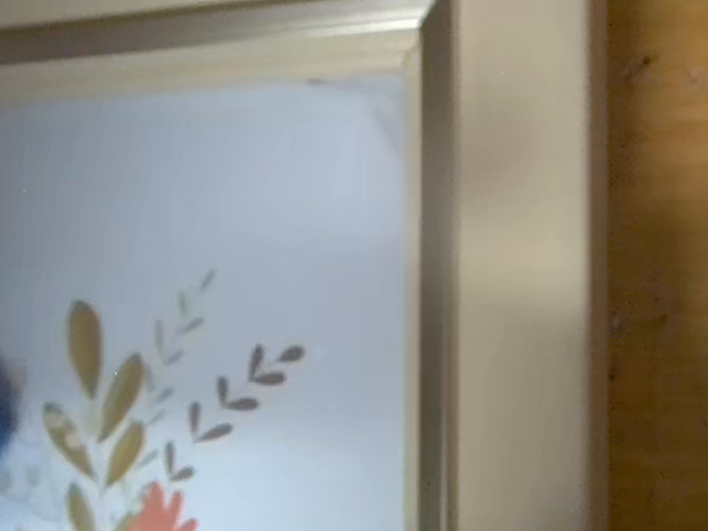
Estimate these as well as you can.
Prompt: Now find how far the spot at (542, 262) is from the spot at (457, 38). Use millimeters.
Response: 28 millimeters

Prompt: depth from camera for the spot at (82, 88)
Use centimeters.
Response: 11.9 centimeters

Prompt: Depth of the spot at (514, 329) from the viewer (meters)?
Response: 0.085 meters

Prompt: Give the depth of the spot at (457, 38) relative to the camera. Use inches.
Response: 3.6 inches

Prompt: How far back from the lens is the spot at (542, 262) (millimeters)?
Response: 85 millimeters

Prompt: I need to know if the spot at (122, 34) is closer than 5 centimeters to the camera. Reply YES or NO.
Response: NO

